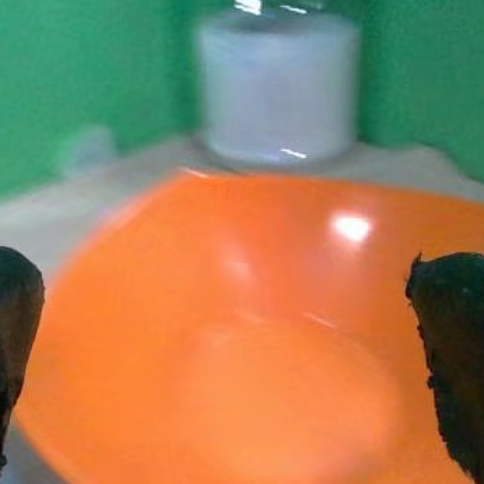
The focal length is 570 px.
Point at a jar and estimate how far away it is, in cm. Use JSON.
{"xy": [277, 41], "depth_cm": 35.0}
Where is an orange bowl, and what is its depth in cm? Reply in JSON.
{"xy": [227, 390], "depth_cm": 24.0}
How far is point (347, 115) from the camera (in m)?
0.397
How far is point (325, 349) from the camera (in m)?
0.251
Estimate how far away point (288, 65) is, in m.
0.356
